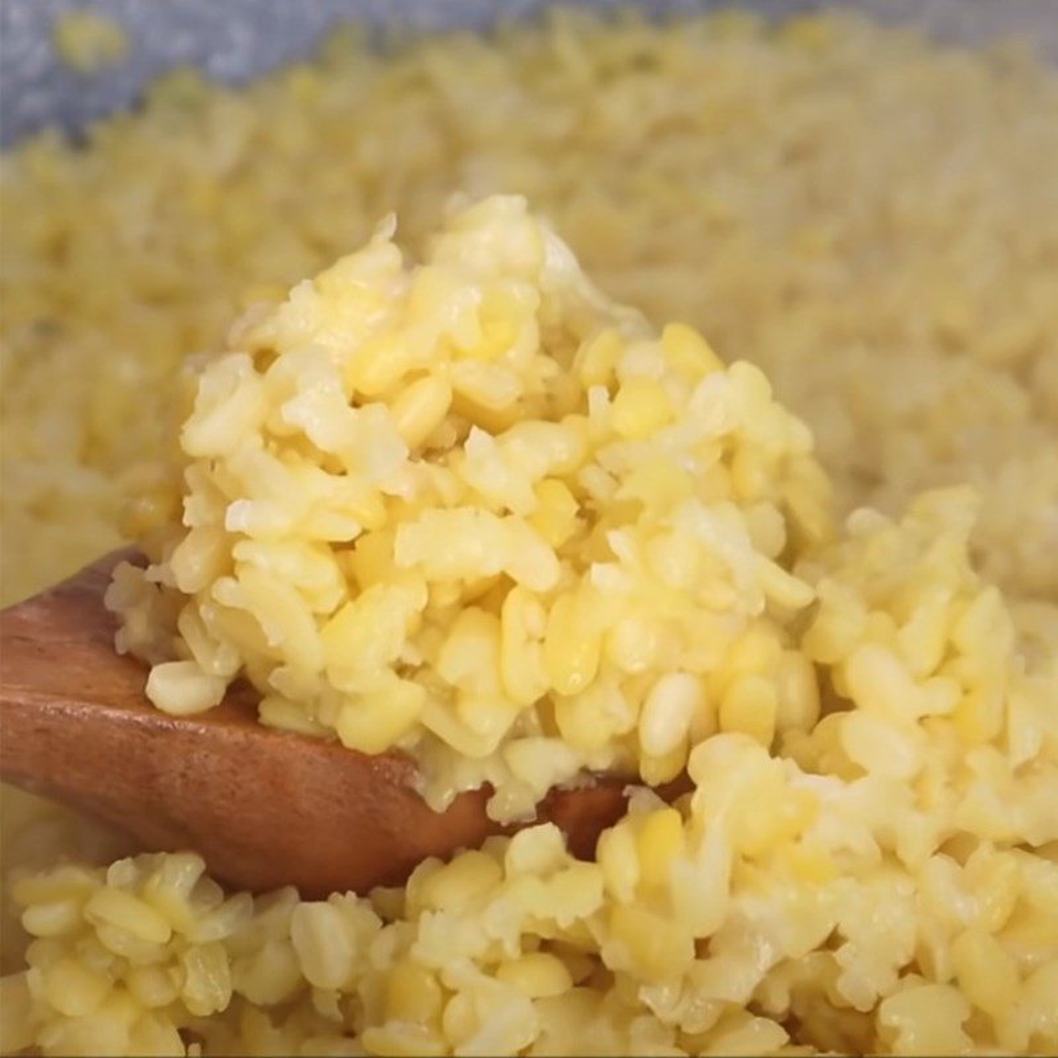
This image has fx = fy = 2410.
the pale yellow food at pixel (483, 524) physical width - 4.7 centimeters.
the pale yellow food at pixel (483, 524) z distance from camera - 16.8 centimeters.
